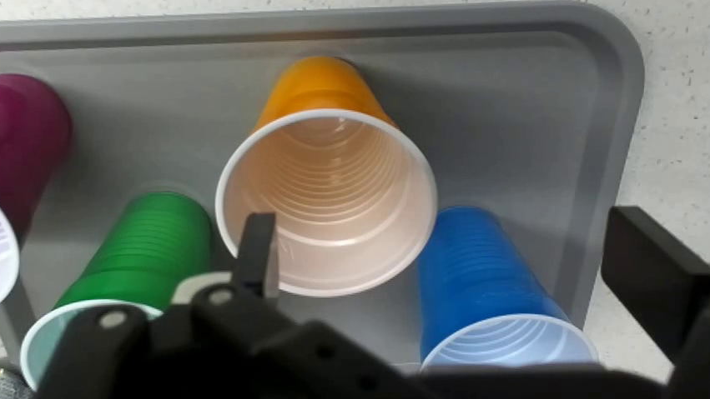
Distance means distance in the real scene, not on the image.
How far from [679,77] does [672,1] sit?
0.049 m

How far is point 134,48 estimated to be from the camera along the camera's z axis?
33.1 cm

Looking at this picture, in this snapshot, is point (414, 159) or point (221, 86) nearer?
point (414, 159)

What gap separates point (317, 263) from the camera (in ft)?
0.953

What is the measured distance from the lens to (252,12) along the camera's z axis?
1.071 ft

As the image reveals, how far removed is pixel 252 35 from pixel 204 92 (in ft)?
0.151

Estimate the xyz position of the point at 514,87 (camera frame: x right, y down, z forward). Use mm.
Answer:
(94, -66, 362)

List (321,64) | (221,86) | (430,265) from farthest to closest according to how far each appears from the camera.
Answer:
(430,265) → (221,86) → (321,64)

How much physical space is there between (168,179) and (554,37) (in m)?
0.246

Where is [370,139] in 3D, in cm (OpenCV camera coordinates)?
(0.9, -3.4, 34.7)

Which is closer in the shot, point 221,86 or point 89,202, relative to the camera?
point 221,86

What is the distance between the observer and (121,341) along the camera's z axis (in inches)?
3.95

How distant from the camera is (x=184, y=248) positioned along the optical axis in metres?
0.341

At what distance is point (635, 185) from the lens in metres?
0.409

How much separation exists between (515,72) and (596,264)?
15.6 centimetres

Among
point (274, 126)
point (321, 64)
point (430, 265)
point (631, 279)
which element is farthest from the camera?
point (430, 265)

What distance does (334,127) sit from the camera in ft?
1.190

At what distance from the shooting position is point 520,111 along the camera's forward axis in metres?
0.370

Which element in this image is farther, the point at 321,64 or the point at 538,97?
the point at 538,97

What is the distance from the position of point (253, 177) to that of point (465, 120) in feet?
0.485

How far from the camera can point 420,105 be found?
1.191 feet

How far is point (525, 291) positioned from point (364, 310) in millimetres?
158

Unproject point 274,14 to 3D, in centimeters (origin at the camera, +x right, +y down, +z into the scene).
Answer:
(-4.4, -10.1, 32.5)
